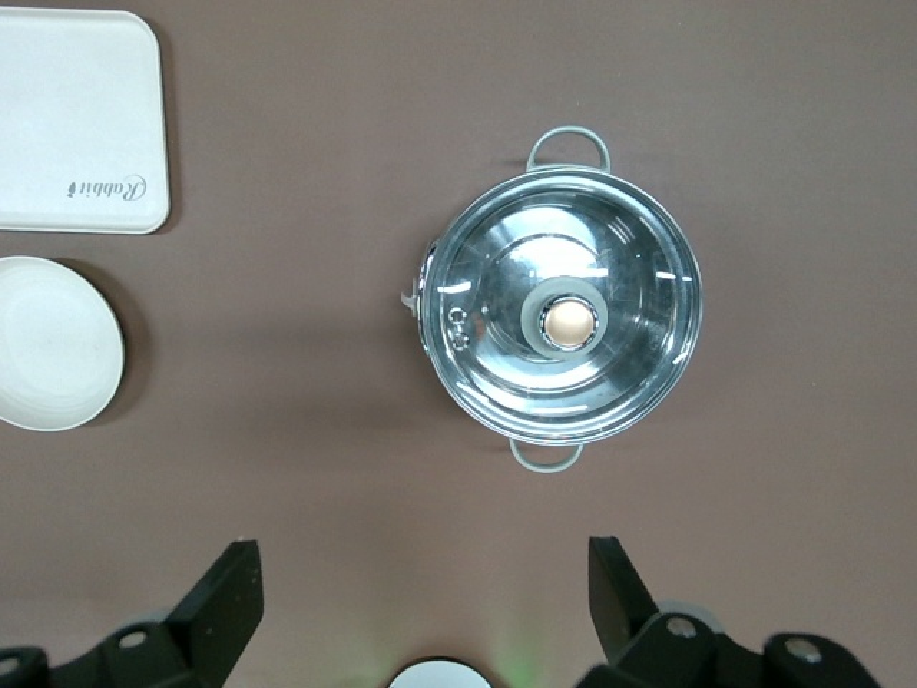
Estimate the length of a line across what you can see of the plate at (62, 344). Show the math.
Physical size: about 18.9 cm
Opposite edges: (62, 265), (62, 429)
Size in pixels = 429 - 265 = 164 px
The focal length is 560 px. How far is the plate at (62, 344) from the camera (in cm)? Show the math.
Depth = focal length * physical size / size in pixels = 560 * 18.9 / 164 = 64.5 cm
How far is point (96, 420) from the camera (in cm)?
65.3
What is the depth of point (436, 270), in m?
0.498
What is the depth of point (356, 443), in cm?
64.8
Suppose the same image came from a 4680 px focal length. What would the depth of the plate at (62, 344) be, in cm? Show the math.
Depth = focal length * physical size / size in pixels = 4680 * 18.9 / 164 = 539.3 cm
